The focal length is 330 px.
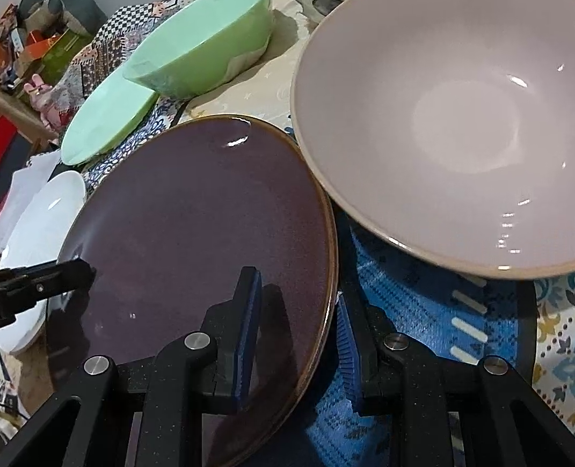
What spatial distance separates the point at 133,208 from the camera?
19.6 centimetres

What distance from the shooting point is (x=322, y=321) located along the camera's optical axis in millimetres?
108

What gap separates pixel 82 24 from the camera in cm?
117.1

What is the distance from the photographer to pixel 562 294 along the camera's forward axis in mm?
85

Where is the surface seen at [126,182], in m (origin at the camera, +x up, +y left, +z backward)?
(0.032, 0.108, -0.202)

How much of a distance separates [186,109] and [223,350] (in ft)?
0.66

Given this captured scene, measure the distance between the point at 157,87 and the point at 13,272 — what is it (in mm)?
179

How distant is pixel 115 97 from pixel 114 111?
0.04 metres

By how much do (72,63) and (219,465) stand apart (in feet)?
3.79

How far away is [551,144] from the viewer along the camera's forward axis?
0.367 ft

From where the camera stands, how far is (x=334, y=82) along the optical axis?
0.13 metres

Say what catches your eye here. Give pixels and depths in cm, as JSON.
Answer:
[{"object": "pale pink bowl", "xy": [477, 117], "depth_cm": 13.5}]

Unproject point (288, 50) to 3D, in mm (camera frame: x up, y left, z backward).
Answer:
(135, 0, -219)

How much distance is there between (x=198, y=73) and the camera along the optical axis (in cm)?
20.8

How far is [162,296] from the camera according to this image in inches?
6.28

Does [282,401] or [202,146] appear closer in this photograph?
[282,401]

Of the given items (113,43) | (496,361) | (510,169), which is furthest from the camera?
(113,43)

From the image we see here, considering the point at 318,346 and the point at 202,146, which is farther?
the point at 202,146
